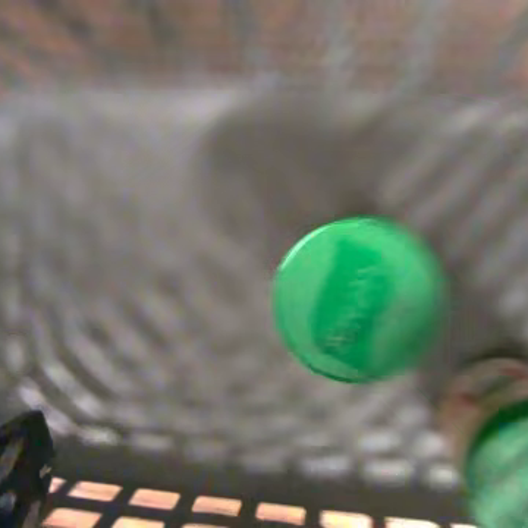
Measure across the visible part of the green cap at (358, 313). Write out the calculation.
Actual span ≈ 6.7 cm
Endpoints: (358, 217), (358, 382)
Span in the image = 382 - 217 = 165 px
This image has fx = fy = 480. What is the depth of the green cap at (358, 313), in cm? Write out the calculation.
Depth = focal length * actual span / span in the image = 480 * 6.7 / 165 = 19.5 cm
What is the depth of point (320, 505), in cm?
28.4
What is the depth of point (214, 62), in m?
0.25
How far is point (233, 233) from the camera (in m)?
0.28
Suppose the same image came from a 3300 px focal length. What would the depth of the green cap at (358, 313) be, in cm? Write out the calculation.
Depth = focal length * actual span / span in the image = 3300 * 6.7 / 165 = 134.0 cm
